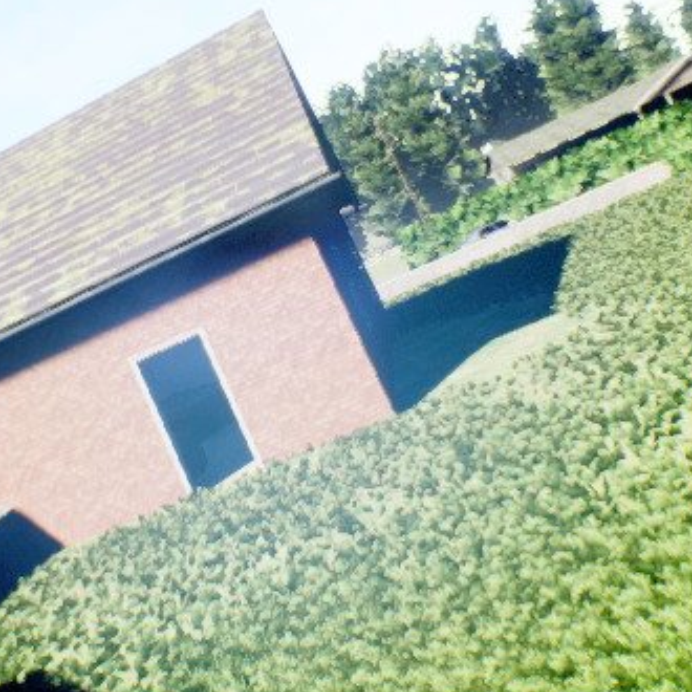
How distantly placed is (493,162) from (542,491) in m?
69.2

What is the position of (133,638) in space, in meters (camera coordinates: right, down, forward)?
(-1.90, 2.51, 6.08)

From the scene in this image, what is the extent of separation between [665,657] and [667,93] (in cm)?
6967

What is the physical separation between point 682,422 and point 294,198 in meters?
5.05

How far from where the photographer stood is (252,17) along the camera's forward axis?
13467 millimetres

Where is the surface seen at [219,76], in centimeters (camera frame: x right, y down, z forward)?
(-246, -524, 1221)

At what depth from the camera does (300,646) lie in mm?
4706

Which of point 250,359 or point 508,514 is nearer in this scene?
point 508,514

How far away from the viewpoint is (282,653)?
15.3 ft

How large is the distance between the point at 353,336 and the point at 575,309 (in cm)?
368

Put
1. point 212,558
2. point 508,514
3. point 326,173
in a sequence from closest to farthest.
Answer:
point 508,514 < point 212,558 < point 326,173

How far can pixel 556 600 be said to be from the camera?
13.9ft

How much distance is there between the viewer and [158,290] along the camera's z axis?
31.2 ft

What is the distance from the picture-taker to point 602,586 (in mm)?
4249

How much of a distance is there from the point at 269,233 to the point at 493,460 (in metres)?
4.44

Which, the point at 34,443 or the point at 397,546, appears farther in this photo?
the point at 34,443

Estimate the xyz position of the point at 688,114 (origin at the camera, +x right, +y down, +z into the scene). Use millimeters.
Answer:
(23717, -16641, 49495)

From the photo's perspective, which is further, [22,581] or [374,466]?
[22,581]

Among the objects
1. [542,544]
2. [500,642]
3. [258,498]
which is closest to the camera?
[500,642]

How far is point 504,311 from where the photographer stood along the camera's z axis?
43.7 ft

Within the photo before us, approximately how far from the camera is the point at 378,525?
6.29 metres

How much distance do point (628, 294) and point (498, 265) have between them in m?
9.73

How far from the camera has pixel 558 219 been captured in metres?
35.7
